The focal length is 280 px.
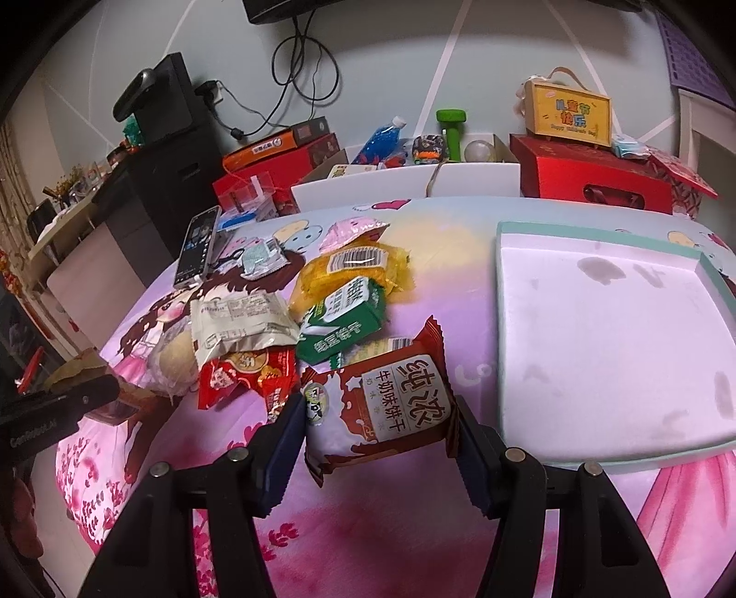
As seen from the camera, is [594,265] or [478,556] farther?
[594,265]

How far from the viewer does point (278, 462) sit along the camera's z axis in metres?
0.077

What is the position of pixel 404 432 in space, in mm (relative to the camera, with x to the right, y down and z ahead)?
(12, 41, 101)

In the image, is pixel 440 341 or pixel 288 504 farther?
pixel 288 504

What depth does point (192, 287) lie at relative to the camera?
379 mm

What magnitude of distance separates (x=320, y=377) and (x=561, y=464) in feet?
0.451

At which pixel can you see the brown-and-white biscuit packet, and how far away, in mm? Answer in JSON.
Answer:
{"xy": [382, 400], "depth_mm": 110}

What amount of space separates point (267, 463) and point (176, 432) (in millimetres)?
193

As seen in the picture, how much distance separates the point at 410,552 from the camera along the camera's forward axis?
110 mm

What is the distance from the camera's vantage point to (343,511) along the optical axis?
134 millimetres

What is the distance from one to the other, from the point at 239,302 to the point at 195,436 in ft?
0.387

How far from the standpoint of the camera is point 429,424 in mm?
101

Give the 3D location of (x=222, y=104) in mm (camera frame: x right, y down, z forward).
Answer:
(-478, -701, 600)

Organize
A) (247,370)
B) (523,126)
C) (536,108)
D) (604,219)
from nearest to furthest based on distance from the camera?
1. (247,370)
2. (604,219)
3. (536,108)
4. (523,126)

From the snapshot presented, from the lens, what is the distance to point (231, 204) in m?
0.545

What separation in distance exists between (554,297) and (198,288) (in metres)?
0.421

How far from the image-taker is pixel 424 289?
0.247 m

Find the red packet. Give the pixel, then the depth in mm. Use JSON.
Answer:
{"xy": [249, 375], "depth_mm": 186}

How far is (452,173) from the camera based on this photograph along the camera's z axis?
389 mm

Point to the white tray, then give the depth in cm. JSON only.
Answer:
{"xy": [607, 354], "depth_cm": 15.2}
